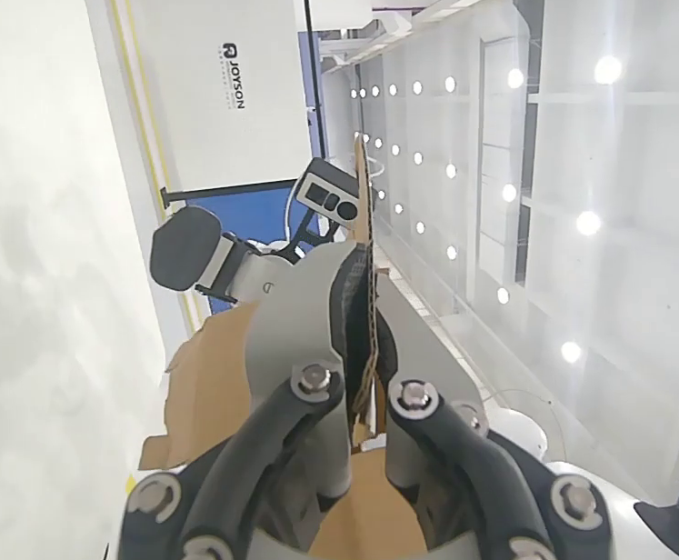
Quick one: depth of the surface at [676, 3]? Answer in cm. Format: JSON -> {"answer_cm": 349.1}
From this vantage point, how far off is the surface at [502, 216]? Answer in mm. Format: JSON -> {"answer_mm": 5989}
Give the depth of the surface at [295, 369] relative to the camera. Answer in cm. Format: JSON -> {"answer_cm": 9.1}
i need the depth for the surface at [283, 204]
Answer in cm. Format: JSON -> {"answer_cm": 303.2}
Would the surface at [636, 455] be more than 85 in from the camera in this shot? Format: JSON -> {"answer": true}
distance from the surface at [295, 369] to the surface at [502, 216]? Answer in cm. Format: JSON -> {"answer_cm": 639.5}
